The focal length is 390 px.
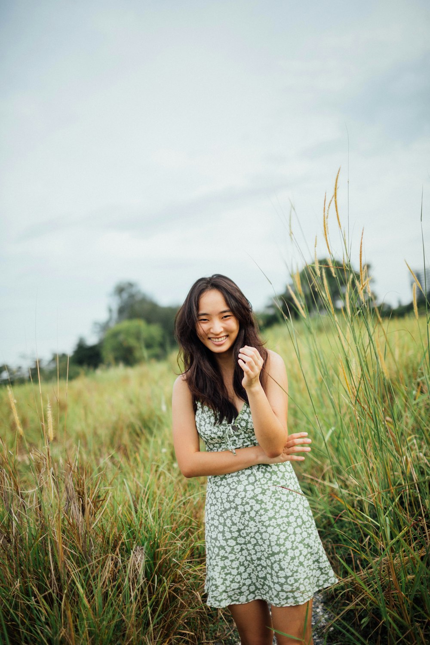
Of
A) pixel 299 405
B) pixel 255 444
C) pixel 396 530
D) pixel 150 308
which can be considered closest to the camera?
pixel 396 530

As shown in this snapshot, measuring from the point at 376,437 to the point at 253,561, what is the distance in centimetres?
81

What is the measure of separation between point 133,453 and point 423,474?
2.45 metres

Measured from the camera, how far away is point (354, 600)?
2.01 meters

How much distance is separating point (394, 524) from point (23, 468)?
10.4ft

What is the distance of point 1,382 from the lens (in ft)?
6.86

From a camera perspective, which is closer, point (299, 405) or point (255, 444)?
point (255, 444)

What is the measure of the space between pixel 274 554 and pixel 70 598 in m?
0.84

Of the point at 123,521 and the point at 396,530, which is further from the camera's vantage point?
the point at 123,521

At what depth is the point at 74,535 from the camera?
1.73 meters

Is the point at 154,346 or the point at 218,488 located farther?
the point at 154,346

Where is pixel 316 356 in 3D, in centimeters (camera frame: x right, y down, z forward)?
(53, 18, 204)

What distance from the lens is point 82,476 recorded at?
6.84 ft

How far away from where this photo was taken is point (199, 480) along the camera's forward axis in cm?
327

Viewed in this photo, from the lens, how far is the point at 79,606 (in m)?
1.58

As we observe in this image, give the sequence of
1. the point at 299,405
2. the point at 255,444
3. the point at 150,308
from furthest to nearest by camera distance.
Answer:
the point at 150,308, the point at 299,405, the point at 255,444

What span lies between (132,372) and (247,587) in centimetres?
611

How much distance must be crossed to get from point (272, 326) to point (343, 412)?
5.23m

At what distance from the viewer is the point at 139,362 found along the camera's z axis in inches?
453

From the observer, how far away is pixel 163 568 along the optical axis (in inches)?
79.9

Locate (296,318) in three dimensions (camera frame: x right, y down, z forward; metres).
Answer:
(1.70, -0.08, 8.15)

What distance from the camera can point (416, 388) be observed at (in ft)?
10.3

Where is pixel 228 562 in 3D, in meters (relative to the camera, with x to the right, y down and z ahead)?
(0.06, 1.10, 1.79)
